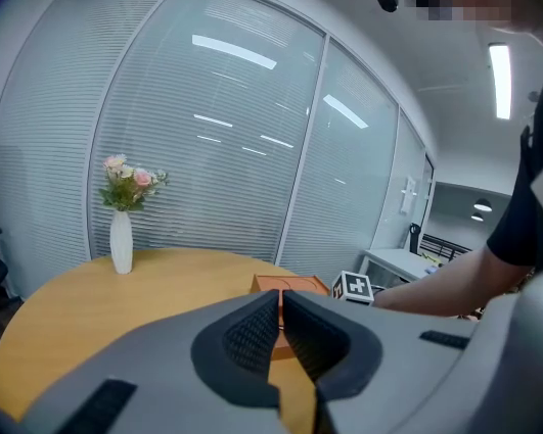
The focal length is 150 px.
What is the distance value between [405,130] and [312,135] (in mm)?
1488

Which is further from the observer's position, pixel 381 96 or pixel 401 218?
pixel 401 218

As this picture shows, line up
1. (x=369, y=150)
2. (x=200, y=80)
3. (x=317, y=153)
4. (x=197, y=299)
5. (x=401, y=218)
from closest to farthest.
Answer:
1. (x=197, y=299)
2. (x=200, y=80)
3. (x=317, y=153)
4. (x=369, y=150)
5. (x=401, y=218)

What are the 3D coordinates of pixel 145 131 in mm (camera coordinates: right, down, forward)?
(-573, -389, 537)

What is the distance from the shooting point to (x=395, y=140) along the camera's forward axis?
4.122 feet

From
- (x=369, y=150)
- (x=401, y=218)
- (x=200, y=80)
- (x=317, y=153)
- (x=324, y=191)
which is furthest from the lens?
(x=401, y=218)

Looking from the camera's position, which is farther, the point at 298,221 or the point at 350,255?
the point at 350,255

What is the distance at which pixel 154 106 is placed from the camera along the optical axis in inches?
20.50

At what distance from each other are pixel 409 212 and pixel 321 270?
1.752m

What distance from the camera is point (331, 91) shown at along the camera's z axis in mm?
844

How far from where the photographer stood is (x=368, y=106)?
1.007 metres

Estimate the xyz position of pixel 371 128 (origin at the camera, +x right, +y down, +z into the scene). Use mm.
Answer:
(853, -764, 1071)

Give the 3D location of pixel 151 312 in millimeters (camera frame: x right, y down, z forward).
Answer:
(-309, 247, 303)

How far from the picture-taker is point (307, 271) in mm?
1134

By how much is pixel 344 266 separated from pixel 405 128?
1.764 meters

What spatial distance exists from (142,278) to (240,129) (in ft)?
2.513

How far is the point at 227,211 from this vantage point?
0.794 m

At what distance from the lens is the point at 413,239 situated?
5.654 feet

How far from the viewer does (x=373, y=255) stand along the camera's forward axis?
4.183 feet

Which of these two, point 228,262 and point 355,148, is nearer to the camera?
point 228,262

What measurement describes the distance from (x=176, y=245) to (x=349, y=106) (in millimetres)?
1459

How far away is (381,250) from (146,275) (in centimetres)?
201.3

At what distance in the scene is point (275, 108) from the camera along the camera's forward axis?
29.46 inches
